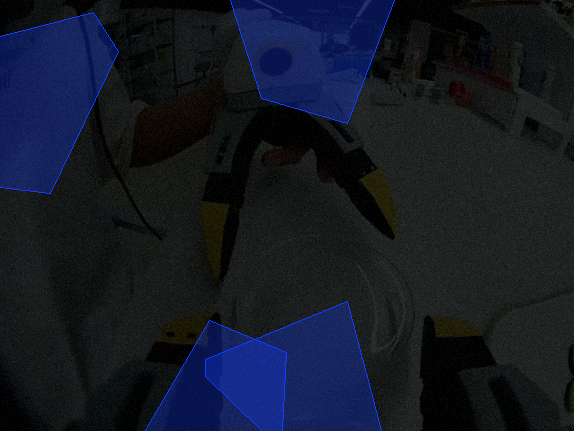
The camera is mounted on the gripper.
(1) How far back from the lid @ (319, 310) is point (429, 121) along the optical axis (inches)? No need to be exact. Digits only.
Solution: 12
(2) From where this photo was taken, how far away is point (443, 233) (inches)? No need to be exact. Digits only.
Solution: 7
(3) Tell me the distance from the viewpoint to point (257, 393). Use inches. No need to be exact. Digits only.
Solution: 4
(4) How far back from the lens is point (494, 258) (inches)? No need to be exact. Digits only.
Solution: 6
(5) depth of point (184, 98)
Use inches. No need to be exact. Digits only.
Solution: 10
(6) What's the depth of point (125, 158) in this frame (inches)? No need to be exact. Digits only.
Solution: 11
